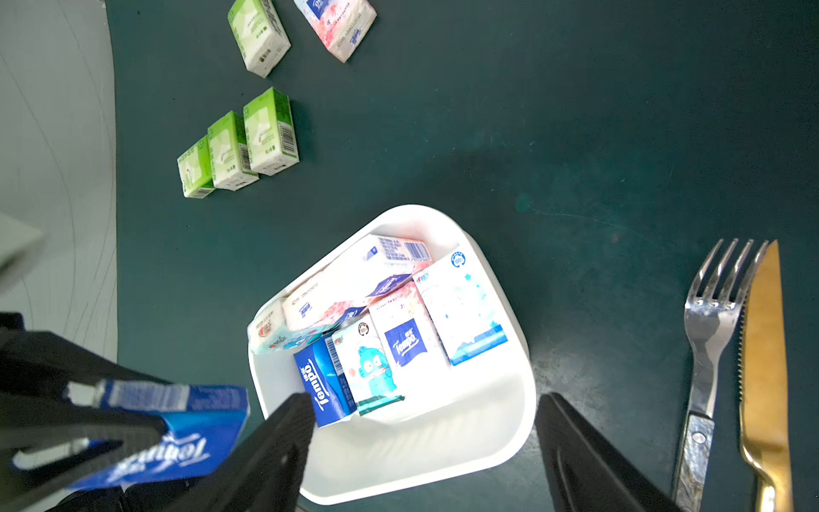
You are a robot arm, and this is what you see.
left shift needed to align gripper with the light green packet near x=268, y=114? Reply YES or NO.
YES
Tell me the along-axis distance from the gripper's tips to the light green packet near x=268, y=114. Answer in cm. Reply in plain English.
For the fingertips to be even with the light green packet near x=268, y=114, the arm must advance 28.2 centimeters.
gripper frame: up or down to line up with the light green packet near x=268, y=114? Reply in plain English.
To aim directly at the light green packet near x=268, y=114, the end effector must shift, in its own frame, up.
